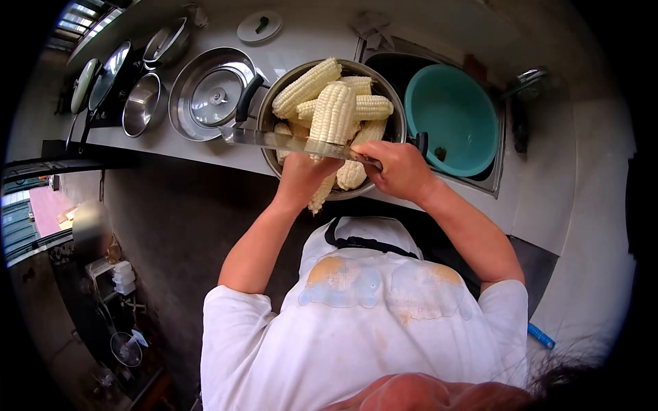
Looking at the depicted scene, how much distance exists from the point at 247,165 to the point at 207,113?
211mm

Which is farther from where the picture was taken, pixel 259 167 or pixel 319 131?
pixel 259 167

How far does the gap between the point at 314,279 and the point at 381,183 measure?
15.6cm

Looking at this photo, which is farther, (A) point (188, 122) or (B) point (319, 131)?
(A) point (188, 122)

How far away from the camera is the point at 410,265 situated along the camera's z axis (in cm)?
27.8

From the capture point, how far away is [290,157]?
0.311 meters

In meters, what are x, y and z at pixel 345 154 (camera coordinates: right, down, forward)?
(0.035, -0.077, 0.307)

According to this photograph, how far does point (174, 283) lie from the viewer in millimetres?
1463

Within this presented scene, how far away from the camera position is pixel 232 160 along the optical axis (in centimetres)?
57.1

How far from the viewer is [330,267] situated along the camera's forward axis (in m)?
0.265

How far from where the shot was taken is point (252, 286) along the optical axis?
307 mm

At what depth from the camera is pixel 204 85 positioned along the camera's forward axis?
492 mm

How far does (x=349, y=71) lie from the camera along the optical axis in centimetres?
37.4

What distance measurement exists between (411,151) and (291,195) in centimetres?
17.7

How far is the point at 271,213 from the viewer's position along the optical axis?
298 millimetres

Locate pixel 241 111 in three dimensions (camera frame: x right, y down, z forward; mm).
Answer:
(-163, -192, 373)

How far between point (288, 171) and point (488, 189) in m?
0.655

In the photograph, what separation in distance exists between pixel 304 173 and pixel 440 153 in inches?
23.60

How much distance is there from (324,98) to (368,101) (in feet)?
0.431

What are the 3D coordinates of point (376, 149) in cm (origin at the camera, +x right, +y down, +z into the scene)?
(7.0, -7.3, 25.9)
